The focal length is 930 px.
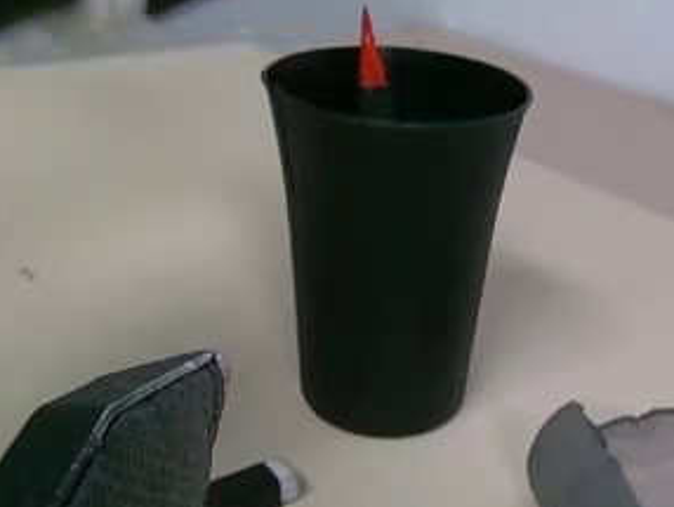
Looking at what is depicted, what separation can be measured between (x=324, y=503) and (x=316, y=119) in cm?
11.5

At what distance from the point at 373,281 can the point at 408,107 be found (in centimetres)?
7.1

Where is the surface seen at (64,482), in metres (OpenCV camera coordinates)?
(-0.019, 0.017, 0.069)

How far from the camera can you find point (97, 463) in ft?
0.24

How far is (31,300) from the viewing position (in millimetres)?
381

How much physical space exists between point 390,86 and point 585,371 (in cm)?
13.0

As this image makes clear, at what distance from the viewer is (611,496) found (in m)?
0.23

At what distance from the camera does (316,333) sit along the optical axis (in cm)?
29.2

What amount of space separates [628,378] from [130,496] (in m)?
0.29

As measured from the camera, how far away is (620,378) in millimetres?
340

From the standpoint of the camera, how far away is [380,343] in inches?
11.15

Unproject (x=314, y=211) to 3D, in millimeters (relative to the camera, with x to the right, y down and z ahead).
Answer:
(-6, -12, 266)

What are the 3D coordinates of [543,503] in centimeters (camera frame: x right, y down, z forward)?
(6.0, 7.3, 26.4)

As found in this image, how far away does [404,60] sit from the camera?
1.014 ft

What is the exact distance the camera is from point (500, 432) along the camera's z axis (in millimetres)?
312

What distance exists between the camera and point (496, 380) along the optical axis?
1.106 feet
